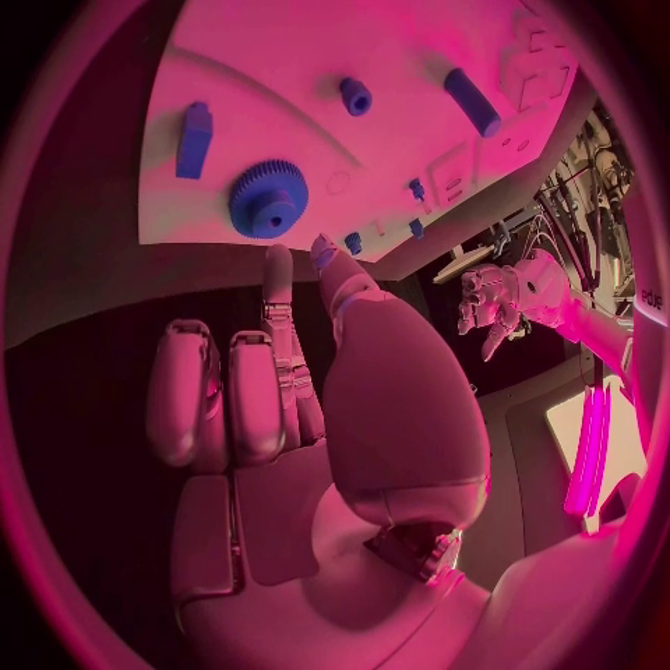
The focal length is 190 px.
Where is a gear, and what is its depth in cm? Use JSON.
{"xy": [268, 196], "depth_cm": 10.7}
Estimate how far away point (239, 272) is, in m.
0.210
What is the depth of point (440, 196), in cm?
20.3
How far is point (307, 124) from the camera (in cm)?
8.5
